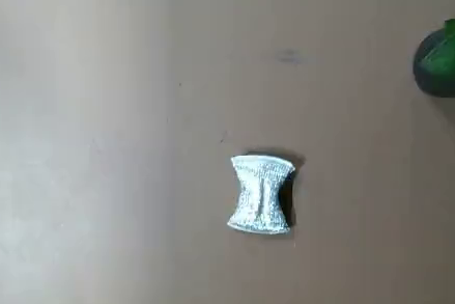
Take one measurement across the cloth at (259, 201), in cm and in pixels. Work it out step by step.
True span ≈ 11.4 cm
Edge pixels: (257, 232), (263, 156)
Apparent span = √((263 - 257)² + (232 - 156)²) = 76 px
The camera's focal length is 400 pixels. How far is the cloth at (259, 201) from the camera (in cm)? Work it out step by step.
Depth = focal length × true span / apparent span = 400 × 11.4 / 76 = 60.0 cm
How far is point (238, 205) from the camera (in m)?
0.604
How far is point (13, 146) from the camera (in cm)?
60.0
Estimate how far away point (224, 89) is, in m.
0.585
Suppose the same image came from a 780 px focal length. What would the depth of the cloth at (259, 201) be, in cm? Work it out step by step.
Depth = focal length × true span / apparent span = 780 × 11.4 / 76 = 117.0 cm
